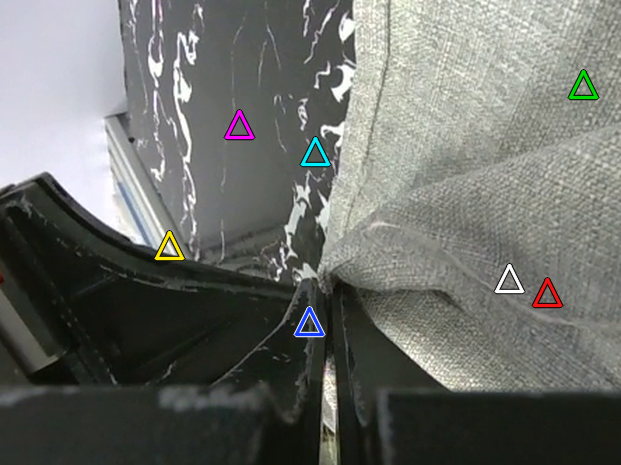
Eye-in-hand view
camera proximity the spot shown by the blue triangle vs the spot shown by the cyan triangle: The spot shown by the blue triangle
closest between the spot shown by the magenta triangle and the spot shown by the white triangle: The spot shown by the white triangle
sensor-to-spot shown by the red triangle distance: 12.2 centimetres
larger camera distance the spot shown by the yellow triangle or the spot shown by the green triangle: The spot shown by the yellow triangle
